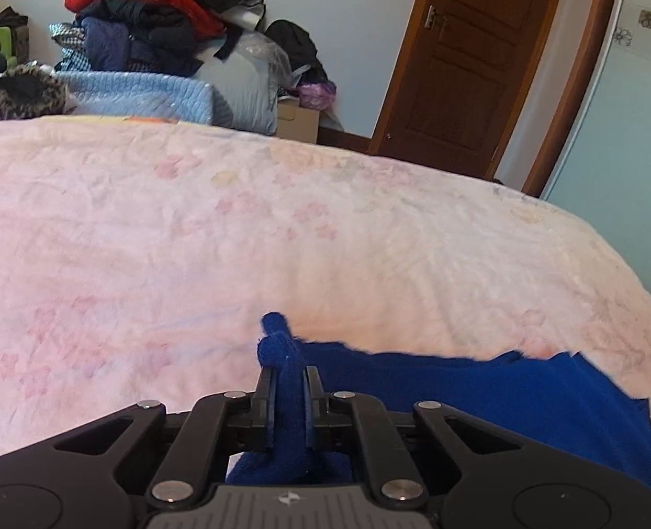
Can you measure the point located at x=476, y=394 to the wooden door located at x=466, y=44? (Unit: cm)
Answer: 247 cm.
How much farther from the camera is the pink bed sheet located at x=136, y=248 than the point located at x=476, y=394? (Unit: cm)
Answer: 5 cm.
Quick sanity check: the wooden door located at x=466, y=44 more than 300 cm out from the camera?
Answer: No.
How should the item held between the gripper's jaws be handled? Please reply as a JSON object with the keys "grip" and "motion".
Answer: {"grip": "firm enough to hold the cloth without tearing it", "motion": "slow and smooth, to avoid bunching or snagging"}
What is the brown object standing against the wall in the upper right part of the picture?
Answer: A wooden door
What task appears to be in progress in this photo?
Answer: Handling or folding fabric
